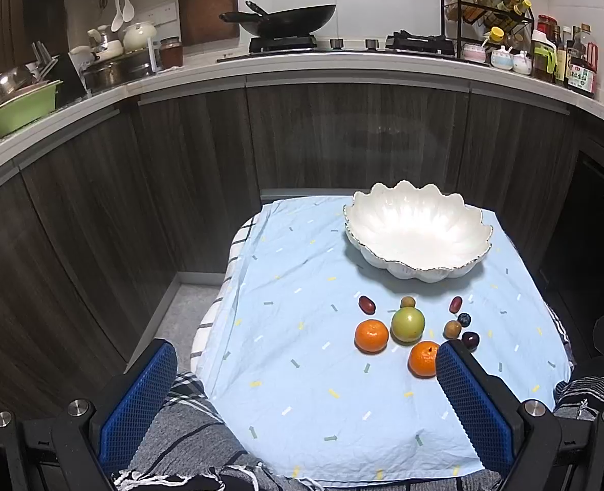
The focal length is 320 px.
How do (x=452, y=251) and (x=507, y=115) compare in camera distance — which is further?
(x=507, y=115)

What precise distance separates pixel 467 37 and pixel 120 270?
1566mm

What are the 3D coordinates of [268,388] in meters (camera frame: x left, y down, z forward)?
(0.043, 0.183, 0.372)

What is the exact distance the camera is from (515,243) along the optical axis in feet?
3.06

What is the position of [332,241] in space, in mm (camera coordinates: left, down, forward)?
(-60, -7, 620)

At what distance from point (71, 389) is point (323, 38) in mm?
1495

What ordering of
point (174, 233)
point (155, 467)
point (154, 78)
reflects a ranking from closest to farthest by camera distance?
point (155, 467) → point (154, 78) → point (174, 233)

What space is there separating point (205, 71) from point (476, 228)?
0.75 m

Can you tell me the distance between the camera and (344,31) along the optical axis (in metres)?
1.08

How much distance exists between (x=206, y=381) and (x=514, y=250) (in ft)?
2.03

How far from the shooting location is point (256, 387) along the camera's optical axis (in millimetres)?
373

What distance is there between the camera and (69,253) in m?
0.61

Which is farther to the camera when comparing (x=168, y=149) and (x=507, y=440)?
(x=168, y=149)

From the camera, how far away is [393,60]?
0.65 metres

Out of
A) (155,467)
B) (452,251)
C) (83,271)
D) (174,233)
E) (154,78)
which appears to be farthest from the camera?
(174,233)

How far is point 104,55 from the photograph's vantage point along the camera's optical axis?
992mm

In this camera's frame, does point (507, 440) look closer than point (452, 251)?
Yes

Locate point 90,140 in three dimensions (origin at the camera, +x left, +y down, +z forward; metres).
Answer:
(0.553, -0.279, 0.656)

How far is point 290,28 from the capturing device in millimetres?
834

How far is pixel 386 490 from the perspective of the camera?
11.19 inches

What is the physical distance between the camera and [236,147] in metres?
0.86

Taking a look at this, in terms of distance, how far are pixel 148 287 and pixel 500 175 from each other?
1.20 m

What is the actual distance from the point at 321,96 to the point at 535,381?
0.77m
